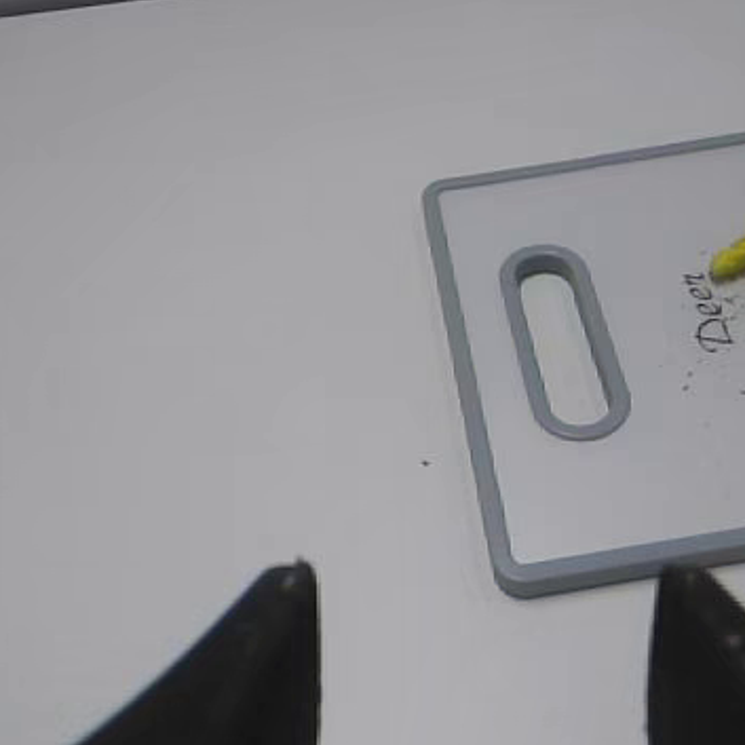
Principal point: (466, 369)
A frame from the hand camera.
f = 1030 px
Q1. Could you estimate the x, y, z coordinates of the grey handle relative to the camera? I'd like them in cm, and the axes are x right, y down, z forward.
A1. (3.3, -5.0, 47.8)

